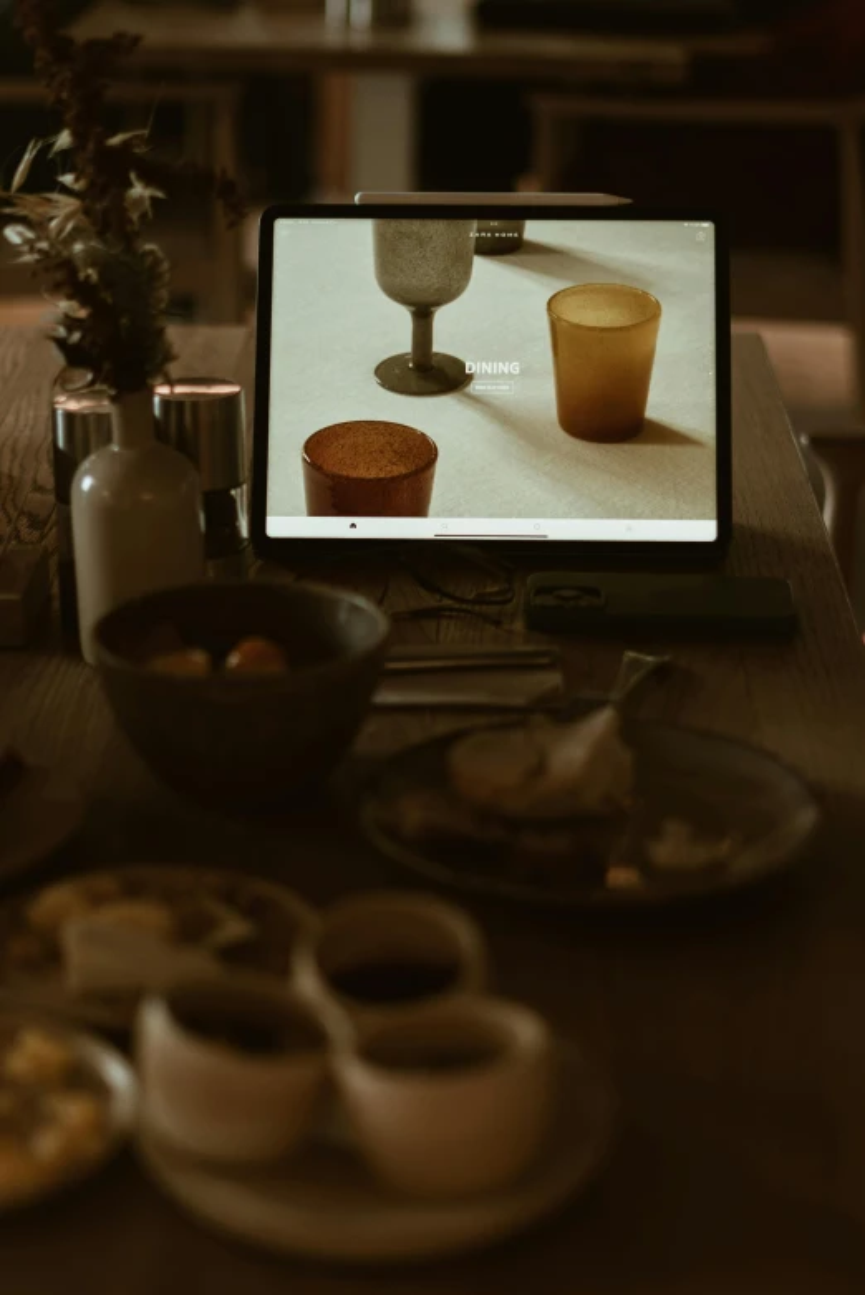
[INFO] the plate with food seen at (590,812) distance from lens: 48.5 inches.
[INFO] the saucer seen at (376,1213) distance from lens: 39.2 inches.
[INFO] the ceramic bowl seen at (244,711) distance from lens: 48.1 inches.
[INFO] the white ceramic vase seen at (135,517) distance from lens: 54.7 inches.
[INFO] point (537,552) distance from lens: 62.1 inches.
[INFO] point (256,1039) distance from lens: 40.2 inches.
